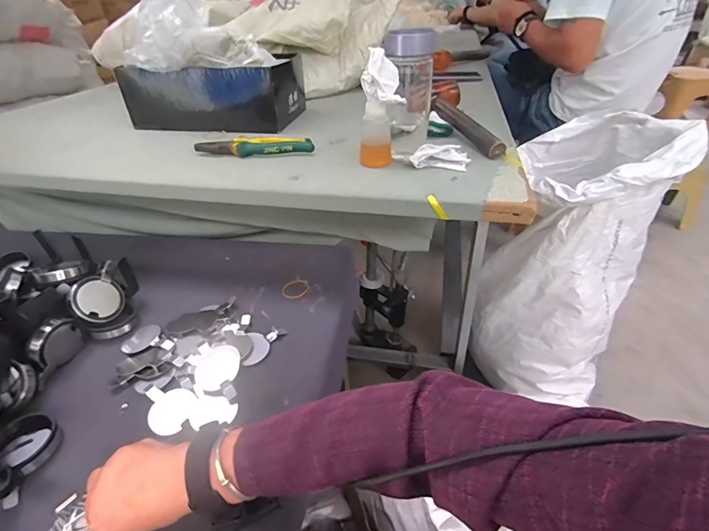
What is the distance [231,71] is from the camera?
0.697 meters

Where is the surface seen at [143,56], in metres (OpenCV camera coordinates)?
(-0.387, -0.384, 0.701)

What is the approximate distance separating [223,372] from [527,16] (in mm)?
1204

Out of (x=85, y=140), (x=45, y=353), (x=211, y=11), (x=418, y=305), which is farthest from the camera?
(x=418, y=305)

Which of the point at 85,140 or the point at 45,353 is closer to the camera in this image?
the point at 45,353

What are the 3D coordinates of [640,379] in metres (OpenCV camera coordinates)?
(0.790, 0.317, 1.058)

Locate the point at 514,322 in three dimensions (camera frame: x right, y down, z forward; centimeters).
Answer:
(35.3, 12.6, 84.2)

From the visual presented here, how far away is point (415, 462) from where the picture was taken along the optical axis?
0.289m

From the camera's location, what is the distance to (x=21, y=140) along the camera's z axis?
0.752 metres

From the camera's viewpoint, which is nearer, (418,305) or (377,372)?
(377,372)

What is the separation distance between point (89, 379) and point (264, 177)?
0.365 m

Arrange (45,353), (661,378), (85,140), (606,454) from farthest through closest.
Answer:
(661,378) → (85,140) → (45,353) → (606,454)

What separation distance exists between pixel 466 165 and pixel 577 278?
0.346 m

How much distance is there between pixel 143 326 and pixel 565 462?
0.585m

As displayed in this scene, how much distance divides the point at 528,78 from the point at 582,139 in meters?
0.434

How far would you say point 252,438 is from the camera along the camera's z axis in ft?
1.041

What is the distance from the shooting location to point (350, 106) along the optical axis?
0.862m

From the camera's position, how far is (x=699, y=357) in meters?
1.095

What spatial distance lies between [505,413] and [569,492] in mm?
57

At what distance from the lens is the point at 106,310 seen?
57.1 cm

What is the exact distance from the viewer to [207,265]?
2.305 ft

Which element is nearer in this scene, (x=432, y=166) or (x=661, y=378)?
(x=432, y=166)

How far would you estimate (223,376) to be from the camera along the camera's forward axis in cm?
49.9
